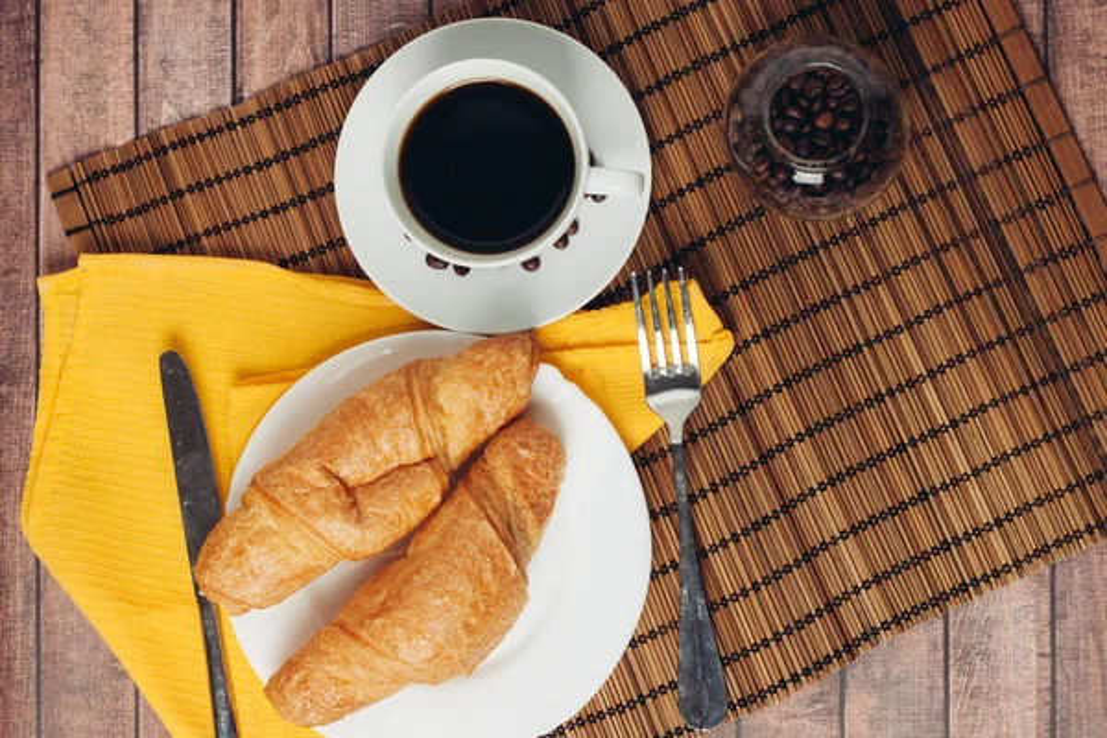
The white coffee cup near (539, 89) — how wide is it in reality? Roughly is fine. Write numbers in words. Eight centimetres
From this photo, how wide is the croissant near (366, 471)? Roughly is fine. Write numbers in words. Six centimetres
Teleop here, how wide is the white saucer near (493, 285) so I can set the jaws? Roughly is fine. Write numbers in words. Fourteen centimetres
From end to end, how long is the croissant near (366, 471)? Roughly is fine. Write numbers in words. Seventeen centimetres
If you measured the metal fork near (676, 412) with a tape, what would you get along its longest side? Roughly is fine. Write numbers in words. Twenty centimetres
